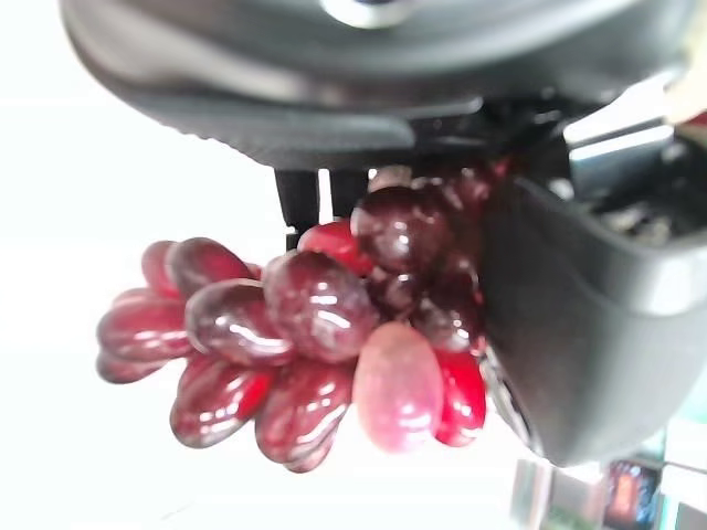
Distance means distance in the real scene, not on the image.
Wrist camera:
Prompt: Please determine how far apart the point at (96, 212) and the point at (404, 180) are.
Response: 549mm.

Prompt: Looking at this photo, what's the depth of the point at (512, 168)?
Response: 62mm.

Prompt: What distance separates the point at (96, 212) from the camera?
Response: 468mm.

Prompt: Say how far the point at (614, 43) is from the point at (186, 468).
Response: 765mm.

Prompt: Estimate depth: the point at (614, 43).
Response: 42mm.

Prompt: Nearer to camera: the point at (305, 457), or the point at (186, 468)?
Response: The point at (305, 457).

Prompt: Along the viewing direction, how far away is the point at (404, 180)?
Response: 86mm.

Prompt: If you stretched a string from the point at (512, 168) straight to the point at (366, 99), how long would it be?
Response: 29mm.

